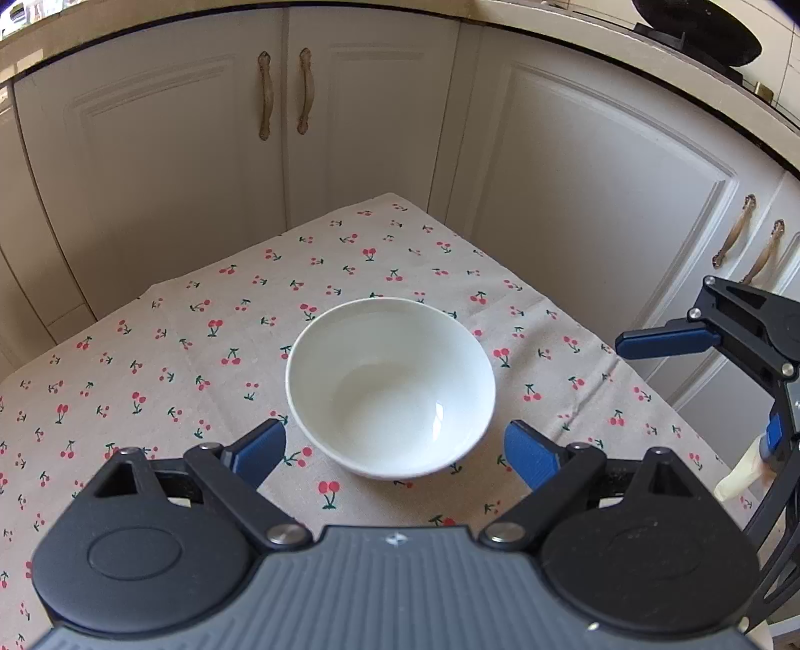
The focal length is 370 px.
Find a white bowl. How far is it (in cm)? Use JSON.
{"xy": [390, 384], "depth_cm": 24.3}
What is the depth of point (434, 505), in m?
0.19
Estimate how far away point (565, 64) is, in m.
0.45
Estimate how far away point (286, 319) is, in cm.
26.9
